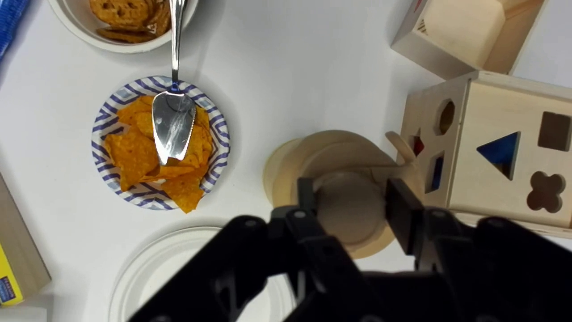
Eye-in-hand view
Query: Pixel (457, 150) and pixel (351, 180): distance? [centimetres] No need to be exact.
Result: 19 cm
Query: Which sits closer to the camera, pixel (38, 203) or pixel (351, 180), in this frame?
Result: pixel (351, 180)
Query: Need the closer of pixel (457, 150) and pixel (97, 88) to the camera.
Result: pixel (457, 150)
